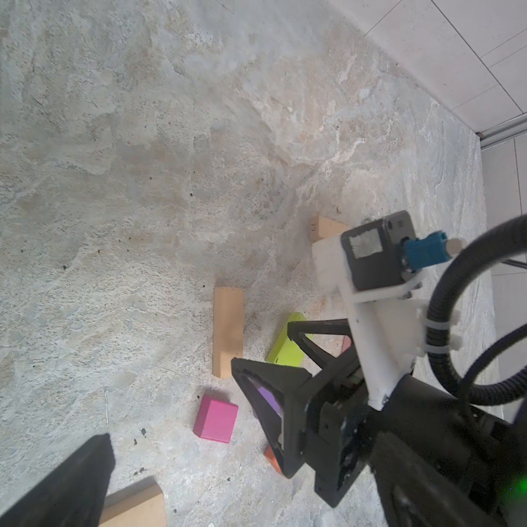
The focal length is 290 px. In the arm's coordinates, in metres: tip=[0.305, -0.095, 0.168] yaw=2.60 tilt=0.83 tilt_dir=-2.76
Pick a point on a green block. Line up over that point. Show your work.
Green block: pixel (285, 354)
Going straight down, the gripper lands at: (124, 382)
Error right in the image ≈ 0.151 m
Error up in the image ≈ 0.014 m
Image right, in the arm's axes = (cos(yaw), sin(yaw)) = (cos(2.60), sin(2.60)) = (-0.857, 0.516)
Image up, in the arm's axes = (-sin(yaw), cos(yaw)) = (-0.516, -0.857)
Move = error right × image right + error up × image up = 0.151 × (-0.857, 0.516) + 0.014 × (-0.516, -0.857) = (-0.137, 0.066) m
New position = tip + move = (0.305, -0.095) + (-0.137, 0.066) = (0.168, -0.029) m
Length of the move = √((-0.137)² + 0.066²) = 0.152 m
Lined up to begin with (within 0.02 m)? 0.152 ≥ 0.02, so no
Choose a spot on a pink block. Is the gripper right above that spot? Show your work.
Pink block: pixel (218, 412)
Going straight down, the gripper lands at: (124, 382)
Error right in the image ≈ 0.075 m
Error up in the image ≈ -0.027 m
Image right, in the arm's axes = (cos(yaw), sin(yaw)) = (cos(2.60), sin(2.60)) = (-0.857, 0.516)
Image up, in the arm's axes = (-sin(yaw), cos(yaw)) = (-0.516, -0.857)
Move = error right × image right + error up × image up = 0.075 × (-0.857, 0.516) + (-0.027) × (-0.516, -0.857) = (-0.050, 0.062) m
New position = tip + move = (0.305, -0.095) + (-0.050, 0.062) = (0.255, -0.033) m
Length of the move = √((-0.050)² + 0.062²) = 0.080 m
Lined up (within 0.02 m)? 0.080 ≥ 0.02, so no
